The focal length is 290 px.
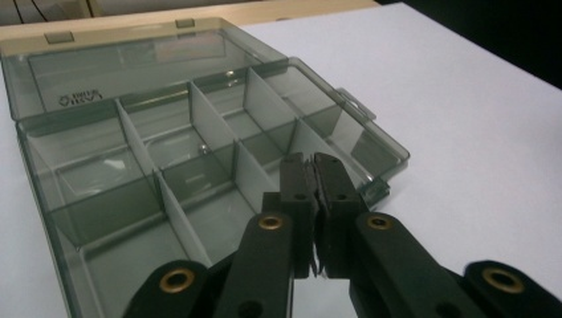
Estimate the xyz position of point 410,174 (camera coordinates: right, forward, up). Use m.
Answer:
(0.108, 0.241, -0.013)

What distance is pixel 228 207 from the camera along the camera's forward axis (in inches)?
7.35

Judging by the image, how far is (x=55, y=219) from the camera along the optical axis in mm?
126

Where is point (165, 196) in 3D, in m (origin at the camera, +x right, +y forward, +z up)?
(-0.061, 0.151, -0.020)

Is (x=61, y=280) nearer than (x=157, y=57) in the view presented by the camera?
Yes

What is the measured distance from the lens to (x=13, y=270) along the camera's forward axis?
14.2 centimetres

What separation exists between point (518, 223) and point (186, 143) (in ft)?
0.88

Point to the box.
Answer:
(198, 153)

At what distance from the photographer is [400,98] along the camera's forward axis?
1.031 ft

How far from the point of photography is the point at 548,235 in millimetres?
228

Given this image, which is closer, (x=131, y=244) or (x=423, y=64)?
(x=131, y=244)

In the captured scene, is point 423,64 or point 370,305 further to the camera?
point 423,64

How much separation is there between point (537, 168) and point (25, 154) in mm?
405

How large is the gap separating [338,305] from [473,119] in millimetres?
268

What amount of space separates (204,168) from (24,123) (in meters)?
0.10

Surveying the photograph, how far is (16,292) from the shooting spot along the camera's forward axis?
13.7 centimetres

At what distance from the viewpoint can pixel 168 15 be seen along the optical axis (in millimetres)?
376

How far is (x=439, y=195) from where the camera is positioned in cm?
23.2
